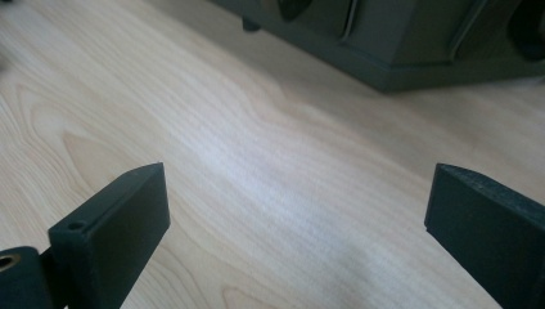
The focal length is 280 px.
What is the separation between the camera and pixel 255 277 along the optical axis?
138mm

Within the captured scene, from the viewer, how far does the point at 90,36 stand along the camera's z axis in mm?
234

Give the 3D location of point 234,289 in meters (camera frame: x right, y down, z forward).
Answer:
(-0.018, 0.065, 0.136)

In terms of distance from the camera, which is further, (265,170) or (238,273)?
(265,170)

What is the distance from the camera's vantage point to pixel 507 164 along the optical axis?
0.159m

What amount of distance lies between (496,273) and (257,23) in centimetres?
20.6

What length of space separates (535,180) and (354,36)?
129mm

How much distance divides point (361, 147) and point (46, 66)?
247 millimetres

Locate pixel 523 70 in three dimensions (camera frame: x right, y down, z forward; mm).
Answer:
(160, -54, 175)

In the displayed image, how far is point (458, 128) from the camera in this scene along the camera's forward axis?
0.172 meters

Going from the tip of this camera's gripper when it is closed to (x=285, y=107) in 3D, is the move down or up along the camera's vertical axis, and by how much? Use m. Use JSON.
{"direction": "up", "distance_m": 0.040}

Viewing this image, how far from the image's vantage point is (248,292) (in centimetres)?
13.5

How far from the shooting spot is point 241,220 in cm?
15.2

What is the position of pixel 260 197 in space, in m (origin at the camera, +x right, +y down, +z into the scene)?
(-0.006, 0.024, 0.158)

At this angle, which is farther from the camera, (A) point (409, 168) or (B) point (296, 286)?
(A) point (409, 168)

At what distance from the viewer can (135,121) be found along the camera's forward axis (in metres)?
0.188

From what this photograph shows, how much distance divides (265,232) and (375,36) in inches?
4.79

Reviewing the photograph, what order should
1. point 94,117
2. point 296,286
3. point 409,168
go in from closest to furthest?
point 296,286 < point 409,168 < point 94,117

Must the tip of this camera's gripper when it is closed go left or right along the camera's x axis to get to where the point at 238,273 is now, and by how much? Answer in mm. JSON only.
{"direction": "left", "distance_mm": 26}

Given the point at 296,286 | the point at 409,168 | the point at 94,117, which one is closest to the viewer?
the point at 296,286

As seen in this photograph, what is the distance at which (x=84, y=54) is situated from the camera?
22.3 cm

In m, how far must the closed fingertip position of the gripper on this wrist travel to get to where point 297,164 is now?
0.054

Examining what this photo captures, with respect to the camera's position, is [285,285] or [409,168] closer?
[285,285]

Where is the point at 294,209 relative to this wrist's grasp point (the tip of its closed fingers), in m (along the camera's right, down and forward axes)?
(0.004, 0.021, 0.041)

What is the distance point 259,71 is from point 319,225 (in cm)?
11.8

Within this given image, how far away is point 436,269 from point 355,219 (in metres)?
0.044

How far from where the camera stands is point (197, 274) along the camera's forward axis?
0.140 metres
